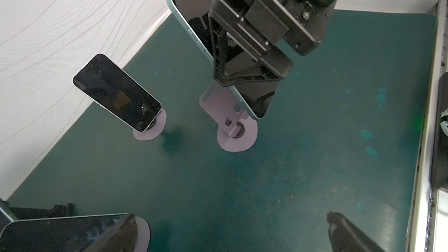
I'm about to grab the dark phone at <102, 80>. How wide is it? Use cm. ~6.9 cm
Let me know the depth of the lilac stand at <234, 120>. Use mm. ~338 mm
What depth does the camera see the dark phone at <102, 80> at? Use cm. ~34.8 cm
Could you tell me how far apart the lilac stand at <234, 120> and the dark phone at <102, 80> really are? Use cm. ~24.4 cm
